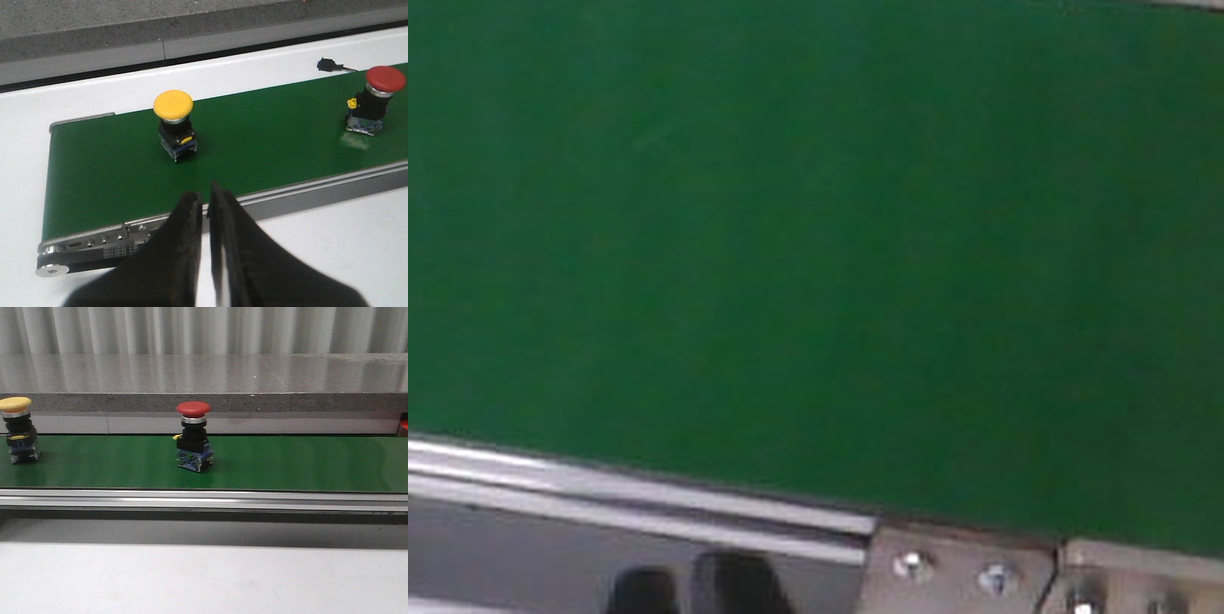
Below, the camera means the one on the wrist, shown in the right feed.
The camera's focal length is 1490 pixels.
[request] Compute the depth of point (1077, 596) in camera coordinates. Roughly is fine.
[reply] 0.28 m
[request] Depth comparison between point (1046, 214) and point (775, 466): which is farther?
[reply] point (1046, 214)
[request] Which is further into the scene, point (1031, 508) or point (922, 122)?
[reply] point (922, 122)
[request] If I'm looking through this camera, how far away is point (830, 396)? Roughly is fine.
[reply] 0.29 m
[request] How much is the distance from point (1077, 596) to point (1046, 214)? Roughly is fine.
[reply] 0.09 m
